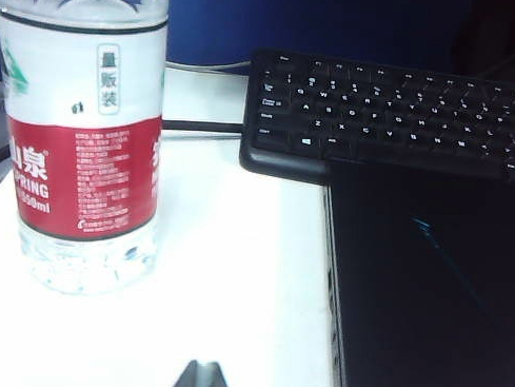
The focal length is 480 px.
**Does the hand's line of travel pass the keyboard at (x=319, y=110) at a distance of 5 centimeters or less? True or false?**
False.

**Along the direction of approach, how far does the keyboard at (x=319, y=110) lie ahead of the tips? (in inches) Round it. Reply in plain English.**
Measured along the approach axis, the fingertips are short of the keyboard at (x=319, y=110) by 12 inches.

